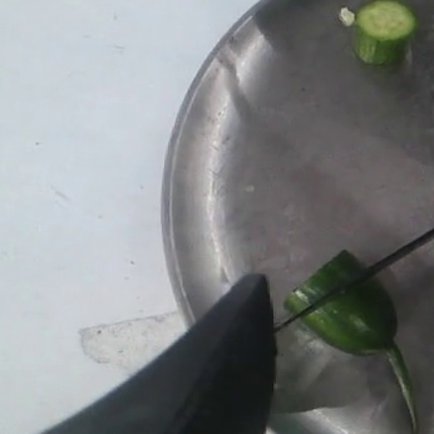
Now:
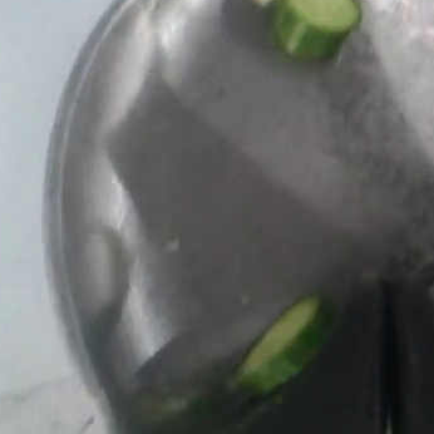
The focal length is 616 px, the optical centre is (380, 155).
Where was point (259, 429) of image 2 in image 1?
on the gripper
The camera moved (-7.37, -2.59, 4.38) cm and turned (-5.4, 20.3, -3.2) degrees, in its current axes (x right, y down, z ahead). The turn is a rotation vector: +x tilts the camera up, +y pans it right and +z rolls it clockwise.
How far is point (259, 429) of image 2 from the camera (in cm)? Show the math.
Same point in image 1: it moves with the camera, so can't triangulate
Estimated depth: about 6.9 cm
